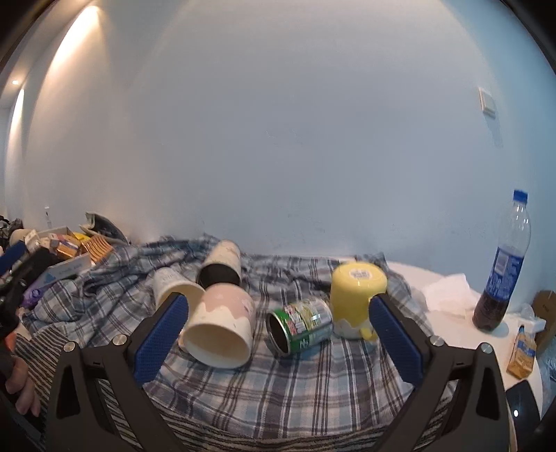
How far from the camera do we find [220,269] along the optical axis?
375mm

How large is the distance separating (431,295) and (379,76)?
1.809ft

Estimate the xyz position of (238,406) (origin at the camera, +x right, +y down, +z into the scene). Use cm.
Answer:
(-4.2, 18.7, 17.1)

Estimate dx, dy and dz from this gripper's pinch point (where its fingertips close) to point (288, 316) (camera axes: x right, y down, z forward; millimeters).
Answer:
(12, 64, 114)

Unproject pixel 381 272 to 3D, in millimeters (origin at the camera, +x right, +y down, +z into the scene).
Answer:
(152, 58, 281)

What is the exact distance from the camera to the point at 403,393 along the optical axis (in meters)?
0.15

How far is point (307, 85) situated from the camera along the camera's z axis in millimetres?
445

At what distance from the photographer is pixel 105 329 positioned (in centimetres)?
25.5

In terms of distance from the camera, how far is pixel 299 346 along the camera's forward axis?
232mm

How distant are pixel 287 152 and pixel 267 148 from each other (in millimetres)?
50

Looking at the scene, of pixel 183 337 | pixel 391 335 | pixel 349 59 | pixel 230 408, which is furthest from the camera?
pixel 349 59

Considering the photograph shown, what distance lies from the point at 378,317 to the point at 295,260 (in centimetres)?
44.9

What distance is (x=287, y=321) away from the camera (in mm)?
237

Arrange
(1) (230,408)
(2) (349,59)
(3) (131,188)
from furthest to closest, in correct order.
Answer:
(3) (131,188)
(2) (349,59)
(1) (230,408)

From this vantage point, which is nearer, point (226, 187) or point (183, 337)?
point (183, 337)

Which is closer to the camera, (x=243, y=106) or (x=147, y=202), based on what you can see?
(x=243, y=106)

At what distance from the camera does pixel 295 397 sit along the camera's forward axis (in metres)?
0.18

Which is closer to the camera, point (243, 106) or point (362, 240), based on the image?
point (243, 106)

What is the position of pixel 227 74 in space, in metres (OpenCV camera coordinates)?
(-0.136, -0.427, 0.452)

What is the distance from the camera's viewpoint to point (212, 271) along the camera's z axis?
37.2 cm

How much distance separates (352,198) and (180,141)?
1.638 feet

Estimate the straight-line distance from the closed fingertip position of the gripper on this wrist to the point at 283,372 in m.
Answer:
0.17

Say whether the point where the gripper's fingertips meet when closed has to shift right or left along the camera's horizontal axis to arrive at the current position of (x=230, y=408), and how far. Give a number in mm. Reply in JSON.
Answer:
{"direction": "left", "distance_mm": 52}

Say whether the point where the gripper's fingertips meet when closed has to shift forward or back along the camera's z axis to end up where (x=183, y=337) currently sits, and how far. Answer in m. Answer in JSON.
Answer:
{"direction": "forward", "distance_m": 0.081}

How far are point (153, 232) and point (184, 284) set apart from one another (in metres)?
0.44

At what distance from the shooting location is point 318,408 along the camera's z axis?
0.17 metres

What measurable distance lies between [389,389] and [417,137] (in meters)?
0.57
